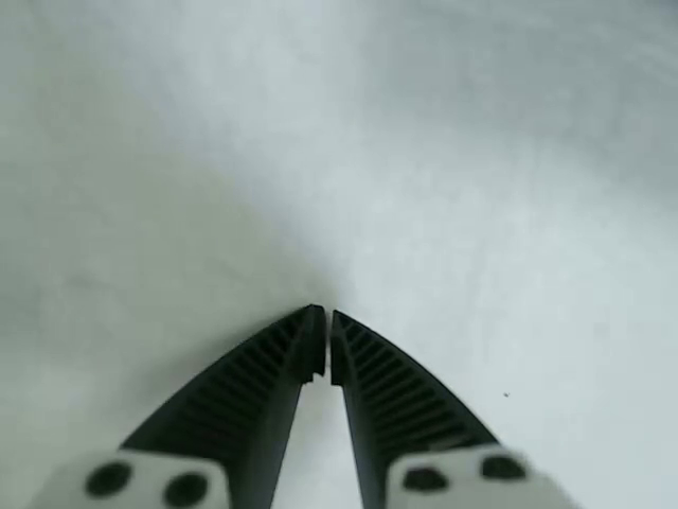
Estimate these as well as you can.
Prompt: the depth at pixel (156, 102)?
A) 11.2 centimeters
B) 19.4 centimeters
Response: A

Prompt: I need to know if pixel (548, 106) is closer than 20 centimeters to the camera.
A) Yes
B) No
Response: A

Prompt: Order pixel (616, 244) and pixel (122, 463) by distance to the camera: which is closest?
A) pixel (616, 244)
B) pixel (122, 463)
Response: B

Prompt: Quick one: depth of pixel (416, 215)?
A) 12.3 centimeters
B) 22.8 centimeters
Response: A

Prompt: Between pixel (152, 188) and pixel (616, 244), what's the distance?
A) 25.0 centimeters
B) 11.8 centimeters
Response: B

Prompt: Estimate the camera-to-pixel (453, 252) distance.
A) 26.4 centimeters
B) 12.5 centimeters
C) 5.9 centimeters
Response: B

